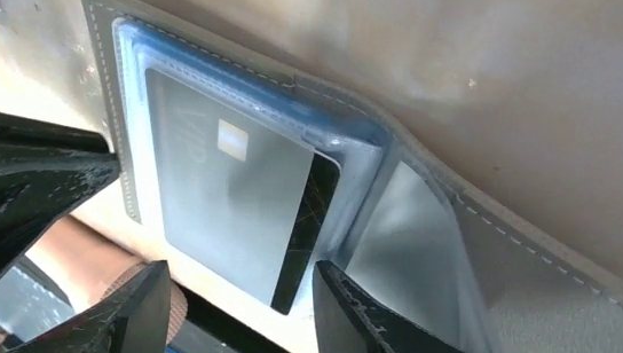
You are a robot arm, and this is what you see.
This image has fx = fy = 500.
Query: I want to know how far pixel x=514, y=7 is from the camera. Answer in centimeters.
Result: 8.3
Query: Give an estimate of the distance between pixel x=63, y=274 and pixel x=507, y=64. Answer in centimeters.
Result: 23.1
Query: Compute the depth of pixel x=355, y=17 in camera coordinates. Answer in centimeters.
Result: 9.8
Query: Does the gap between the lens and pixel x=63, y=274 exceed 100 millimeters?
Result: yes
